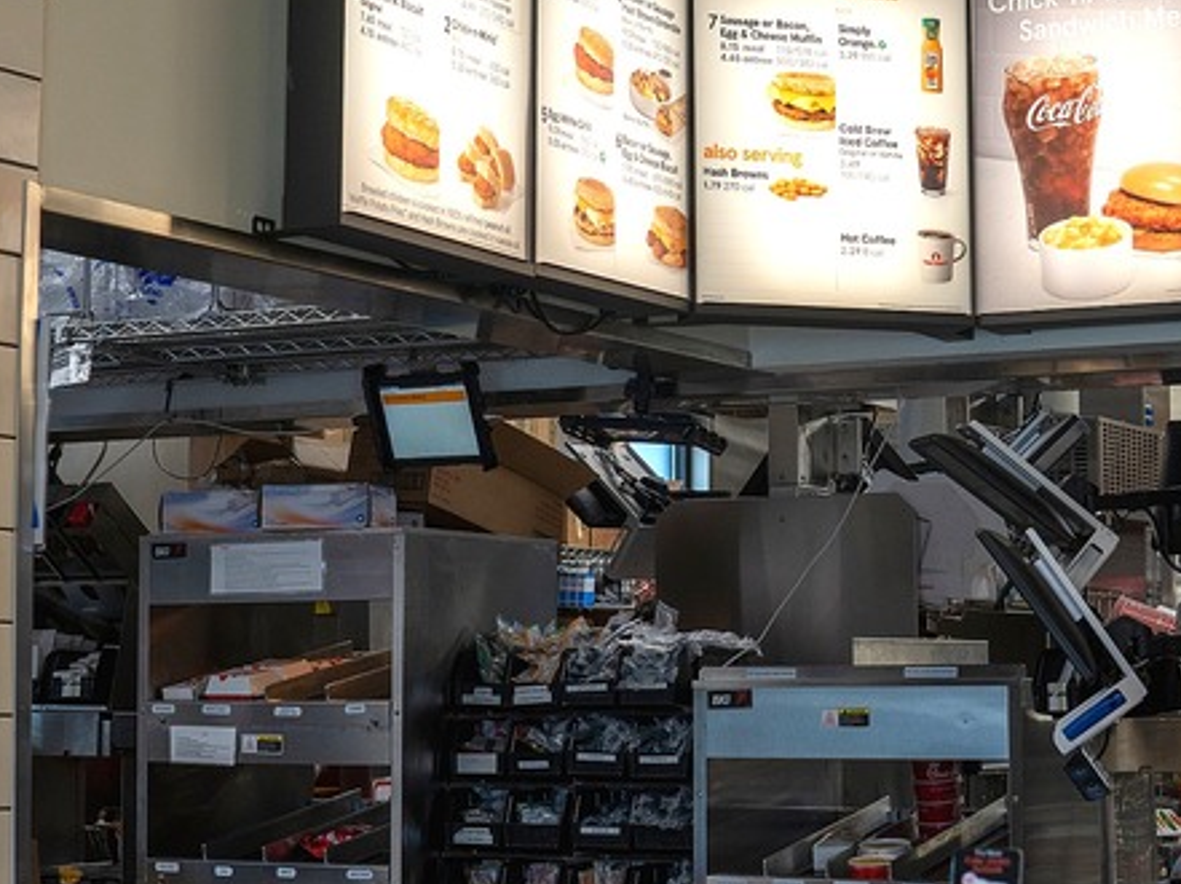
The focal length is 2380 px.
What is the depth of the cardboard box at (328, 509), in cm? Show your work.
Edge pixels: (259, 507), (397, 505)
Real size ≈ 35.2 cm
Size in pixels = √((397 - 259)² + (507 - 505)²) = 138 px
Distance from the camera = focal length · real size / size in pixels = 2380 · 35.2 / 138 = 607.1 cm
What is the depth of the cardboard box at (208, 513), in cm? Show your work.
Edge pixels: (158, 510), (258, 510)
Real size ≈ 26.4 cm
Size in pixels = 258 - 158 = 100 px
Distance from the camera = focal length · real size / size in pixels = 2380 · 26.4 / 100 = 628.3 cm
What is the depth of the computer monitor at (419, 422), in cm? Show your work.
Edge pixels: (367, 413), (484, 413)
Real size ≈ 29.2 cm
Size in pixels = 484 - 367 = 117 px
Distance from the camera = focal length · real size / size in pixels = 2380 · 29.2 / 117 = 594.0 cm
